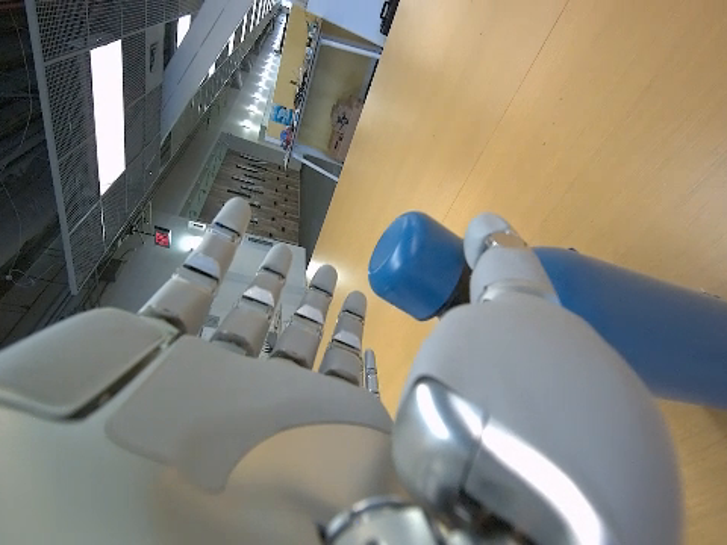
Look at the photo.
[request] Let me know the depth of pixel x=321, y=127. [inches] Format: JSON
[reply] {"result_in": 176.8}
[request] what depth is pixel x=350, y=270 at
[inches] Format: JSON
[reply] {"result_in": 45.5}
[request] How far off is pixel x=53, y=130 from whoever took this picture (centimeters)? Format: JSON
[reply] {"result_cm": 220.5}
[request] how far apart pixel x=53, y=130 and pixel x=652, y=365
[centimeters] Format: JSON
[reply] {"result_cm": 321.3}
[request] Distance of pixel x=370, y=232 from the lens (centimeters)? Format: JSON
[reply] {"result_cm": 104.7}
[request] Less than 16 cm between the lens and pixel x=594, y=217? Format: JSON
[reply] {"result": false}
